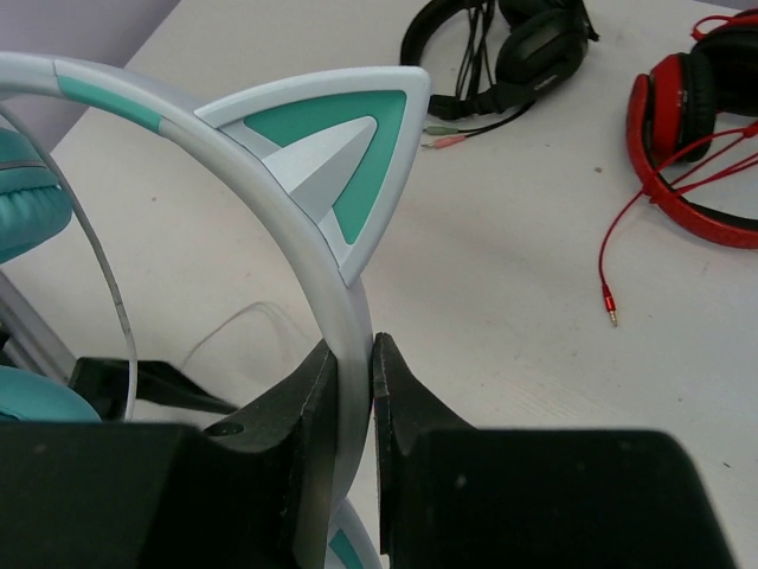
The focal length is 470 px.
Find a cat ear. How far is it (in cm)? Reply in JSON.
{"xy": [335, 135], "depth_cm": 10.4}
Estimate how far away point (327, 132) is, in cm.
10.3
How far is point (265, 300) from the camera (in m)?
0.502
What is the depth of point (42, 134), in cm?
70.9
